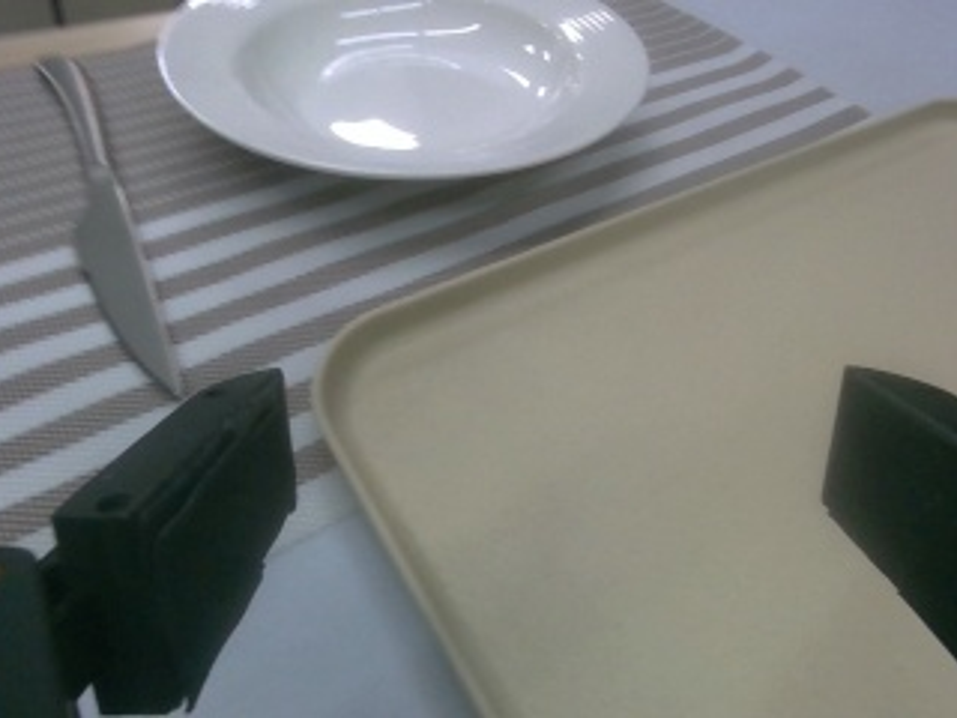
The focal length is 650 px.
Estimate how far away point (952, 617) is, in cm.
7.1
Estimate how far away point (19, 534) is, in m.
0.166
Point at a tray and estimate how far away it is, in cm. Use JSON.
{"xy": [578, 408], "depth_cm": 20.3}
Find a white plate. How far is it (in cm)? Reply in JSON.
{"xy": [366, 88], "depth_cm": 31.1}
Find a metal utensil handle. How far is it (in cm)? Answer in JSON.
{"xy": [61, 73], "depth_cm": 30.1}
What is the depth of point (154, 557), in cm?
6.1
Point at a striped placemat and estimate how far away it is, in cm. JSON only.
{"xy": [10, 399], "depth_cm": 19.1}
